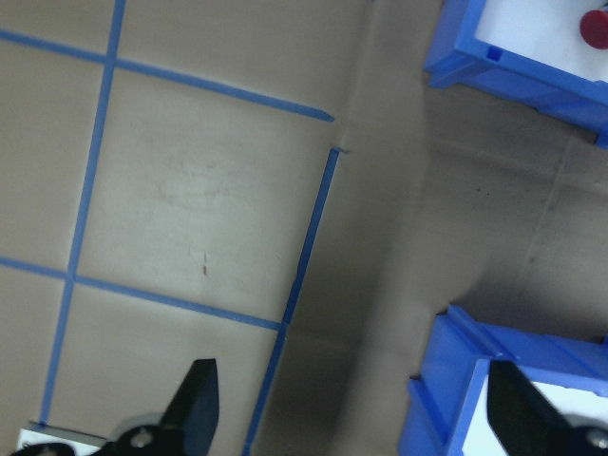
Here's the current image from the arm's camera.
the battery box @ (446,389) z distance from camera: 42.8 cm.
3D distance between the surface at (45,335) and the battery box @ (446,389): 43.2 cm.
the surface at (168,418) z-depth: 11.0 cm.
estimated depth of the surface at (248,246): 47.4 cm.
